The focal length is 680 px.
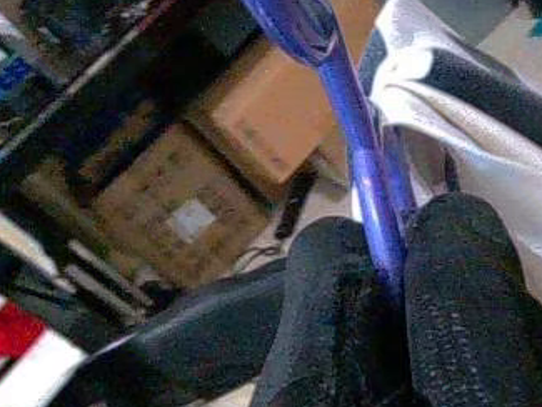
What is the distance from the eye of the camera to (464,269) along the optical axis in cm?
6.9

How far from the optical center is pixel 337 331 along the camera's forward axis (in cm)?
6.8

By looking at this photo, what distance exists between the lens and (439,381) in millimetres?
60

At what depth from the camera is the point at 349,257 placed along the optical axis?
0.081 metres

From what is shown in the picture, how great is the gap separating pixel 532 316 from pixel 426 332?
1.1 cm

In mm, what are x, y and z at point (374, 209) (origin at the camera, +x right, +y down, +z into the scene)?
(14, 1, 87)

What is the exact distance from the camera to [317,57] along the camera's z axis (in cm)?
8.2

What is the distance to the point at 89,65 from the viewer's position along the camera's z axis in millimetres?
1300

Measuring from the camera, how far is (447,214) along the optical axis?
0.083 meters

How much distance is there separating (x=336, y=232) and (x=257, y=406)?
29 mm

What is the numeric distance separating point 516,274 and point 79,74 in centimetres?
131.3

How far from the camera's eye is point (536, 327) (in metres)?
0.063

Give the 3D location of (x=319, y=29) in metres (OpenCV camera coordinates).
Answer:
(0.006, -0.020, 0.078)

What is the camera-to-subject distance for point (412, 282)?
0.072 metres

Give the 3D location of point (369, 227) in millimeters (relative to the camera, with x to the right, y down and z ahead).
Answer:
(13, 3, 85)
